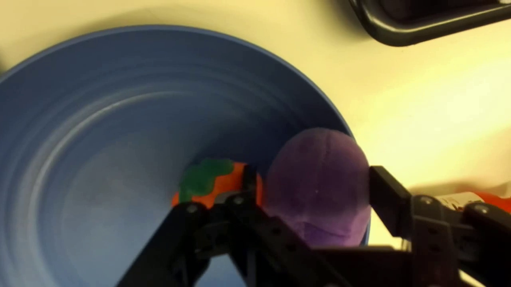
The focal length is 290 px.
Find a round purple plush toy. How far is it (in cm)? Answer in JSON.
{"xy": [317, 199], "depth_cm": 15.5}
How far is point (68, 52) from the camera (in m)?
0.145
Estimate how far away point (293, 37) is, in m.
0.192
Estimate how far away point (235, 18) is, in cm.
18.2
